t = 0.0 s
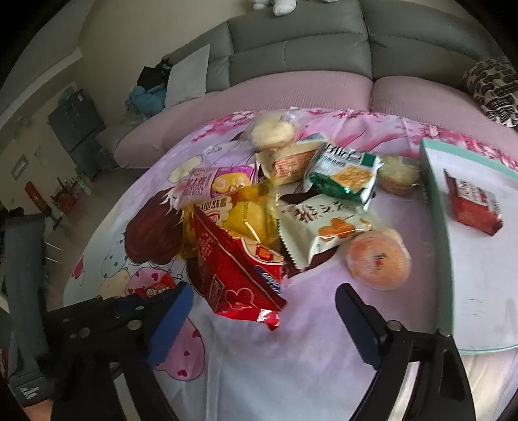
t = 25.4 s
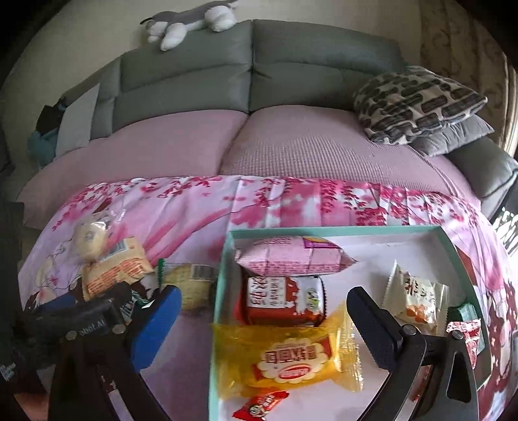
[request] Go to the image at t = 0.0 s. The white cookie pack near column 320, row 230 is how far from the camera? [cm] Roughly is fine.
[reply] 15 cm.
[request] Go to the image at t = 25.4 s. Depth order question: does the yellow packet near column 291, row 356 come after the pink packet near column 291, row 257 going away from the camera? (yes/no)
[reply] No.
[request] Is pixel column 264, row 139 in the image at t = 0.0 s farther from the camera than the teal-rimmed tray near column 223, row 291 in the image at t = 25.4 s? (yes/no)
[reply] Yes.
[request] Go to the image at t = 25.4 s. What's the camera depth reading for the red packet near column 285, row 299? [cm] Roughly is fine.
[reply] 15 cm.
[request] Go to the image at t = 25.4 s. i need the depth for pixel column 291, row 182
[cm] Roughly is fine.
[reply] 31 cm.
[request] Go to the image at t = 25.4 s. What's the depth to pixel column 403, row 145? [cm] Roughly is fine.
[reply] 40 cm.
